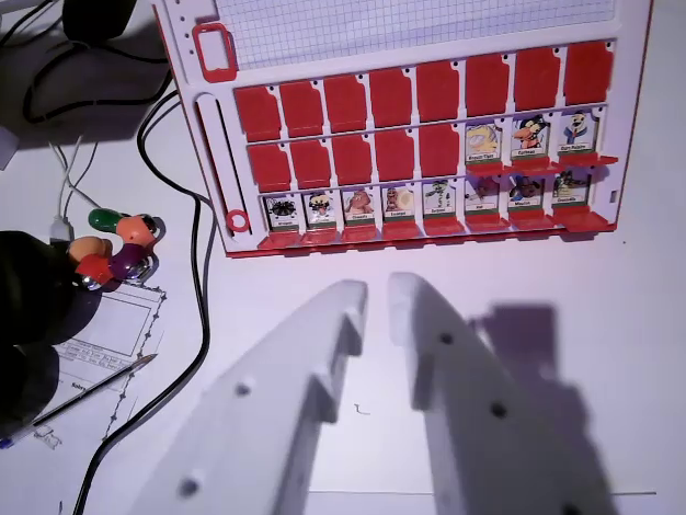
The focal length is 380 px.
<question>i need the depth for the pen at pixel x=111, y=381
Measure in millimeters. Roughly is fine.</question>
<answer>about 311 mm</answer>
<question>Range to point x=607, y=15 in millimeters? Roughly is fine.</question>
<answer>about 222 mm</answer>
<question>In this picture, how far from the camera is point x=658, y=479 in millimeters? Roughly is fine.</question>
<answer>about 235 mm</answer>
<question>Tell me the distance from the camera to point x=465, y=14. Measure in millimeters. Roughly is fine.</question>
<answer>about 230 mm</answer>
<question>Give me the depth of point x=311, y=71. Measure in millimeters. Roughly is fine.</question>
<answer>about 252 mm</answer>
<question>Is point x=305, y=47 more distant from the camera than 160 mm?</question>
<answer>yes</answer>
